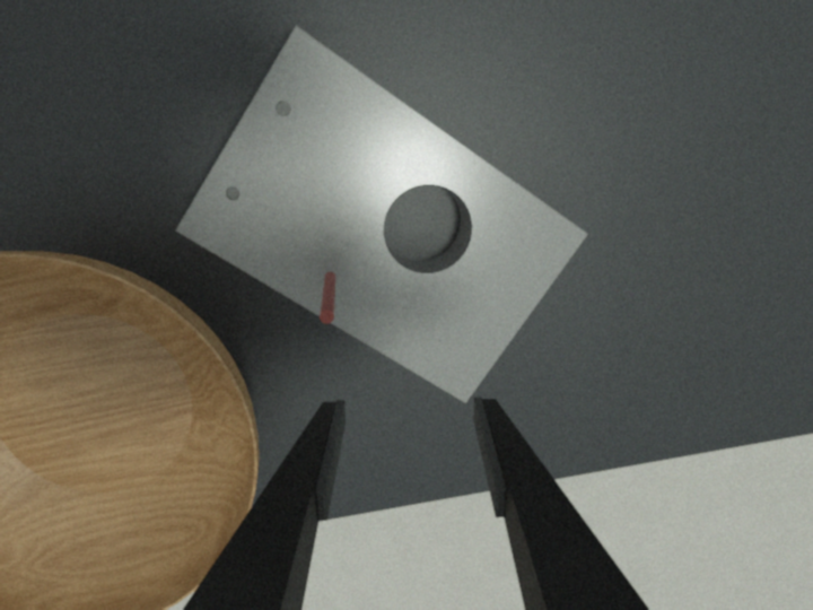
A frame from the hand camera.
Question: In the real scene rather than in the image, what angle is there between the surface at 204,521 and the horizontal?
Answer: around 52°

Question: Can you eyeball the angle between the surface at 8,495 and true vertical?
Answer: around 54°

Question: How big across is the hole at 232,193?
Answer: around 0.006 metres

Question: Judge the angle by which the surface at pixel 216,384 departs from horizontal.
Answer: around 39°

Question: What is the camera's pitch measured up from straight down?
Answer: around 16°

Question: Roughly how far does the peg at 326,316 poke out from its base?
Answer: around 0.059 metres

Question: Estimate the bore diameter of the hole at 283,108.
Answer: around 0.006 metres

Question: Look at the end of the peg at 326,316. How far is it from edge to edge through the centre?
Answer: around 0.005 metres

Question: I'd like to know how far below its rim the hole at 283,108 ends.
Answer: around 0.003 metres

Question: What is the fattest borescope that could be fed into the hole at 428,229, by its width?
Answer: around 0.038 metres

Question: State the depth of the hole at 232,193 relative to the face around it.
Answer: around 0.005 metres

